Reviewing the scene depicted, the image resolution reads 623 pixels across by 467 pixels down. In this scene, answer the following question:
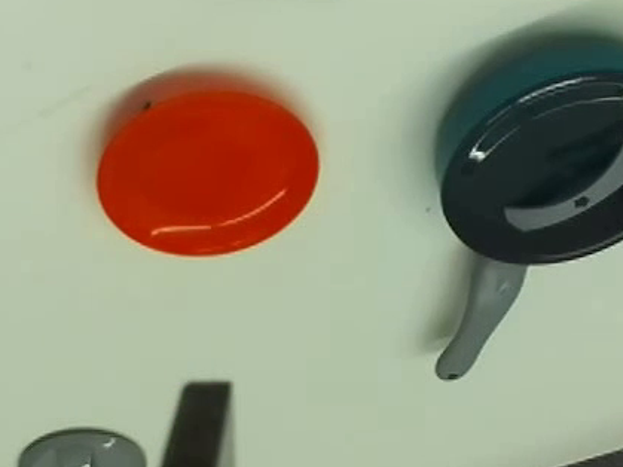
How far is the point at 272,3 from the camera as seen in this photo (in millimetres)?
427

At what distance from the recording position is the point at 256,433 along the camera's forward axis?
0.642 m

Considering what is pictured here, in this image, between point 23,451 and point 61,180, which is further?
point 23,451

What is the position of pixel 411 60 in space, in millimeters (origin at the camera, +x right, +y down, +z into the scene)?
(41, -72, 458)

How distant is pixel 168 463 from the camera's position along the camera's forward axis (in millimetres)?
129

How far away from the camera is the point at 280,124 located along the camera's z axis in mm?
463

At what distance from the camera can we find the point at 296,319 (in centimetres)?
56.9

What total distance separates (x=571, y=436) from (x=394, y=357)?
0.161 meters

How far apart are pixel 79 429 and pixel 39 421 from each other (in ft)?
0.077

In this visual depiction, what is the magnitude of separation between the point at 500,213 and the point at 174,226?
0.476 ft

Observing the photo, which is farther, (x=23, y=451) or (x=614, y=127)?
(x=23, y=451)

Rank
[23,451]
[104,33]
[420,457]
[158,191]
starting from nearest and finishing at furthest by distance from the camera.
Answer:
[104,33] < [158,191] < [23,451] < [420,457]

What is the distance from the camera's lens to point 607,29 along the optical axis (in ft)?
1.509

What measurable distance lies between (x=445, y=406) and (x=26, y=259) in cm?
27.1

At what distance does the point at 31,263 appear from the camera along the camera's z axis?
51.1 cm

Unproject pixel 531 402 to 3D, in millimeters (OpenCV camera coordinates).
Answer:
(134, 103, 659)

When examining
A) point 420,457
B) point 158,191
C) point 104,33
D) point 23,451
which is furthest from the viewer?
point 420,457

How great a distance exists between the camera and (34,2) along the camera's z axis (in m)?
0.412

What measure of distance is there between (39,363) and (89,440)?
0.075 m

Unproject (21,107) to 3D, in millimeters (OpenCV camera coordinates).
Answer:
(-118, -51, 447)

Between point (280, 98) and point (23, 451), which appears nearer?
point (280, 98)

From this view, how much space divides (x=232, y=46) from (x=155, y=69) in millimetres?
32

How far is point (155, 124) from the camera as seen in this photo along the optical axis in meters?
0.451
